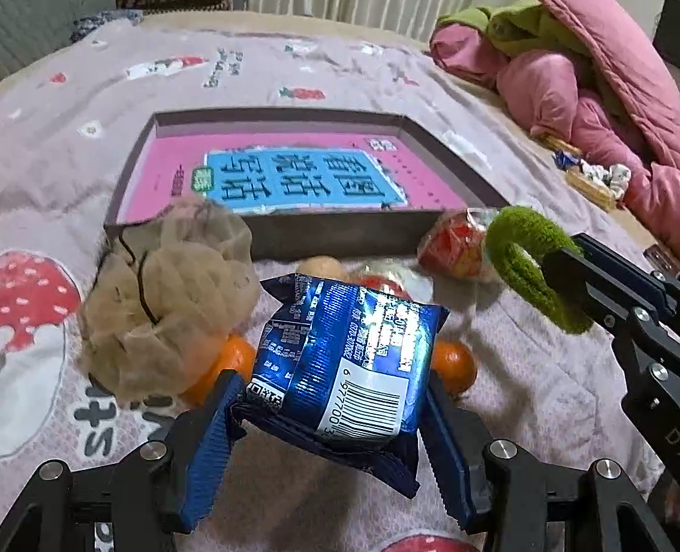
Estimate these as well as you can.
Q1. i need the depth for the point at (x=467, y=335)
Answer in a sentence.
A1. The camera is separated from the point at (x=467, y=335) by 0.22 m.

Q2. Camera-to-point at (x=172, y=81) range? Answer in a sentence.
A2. The point at (x=172, y=81) has a depth from the camera of 0.48 m.

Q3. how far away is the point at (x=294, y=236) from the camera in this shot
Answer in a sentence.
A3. From the viewpoint of this photo, the point at (x=294, y=236) is 0.23 m away.

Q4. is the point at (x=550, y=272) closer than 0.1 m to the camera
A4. no

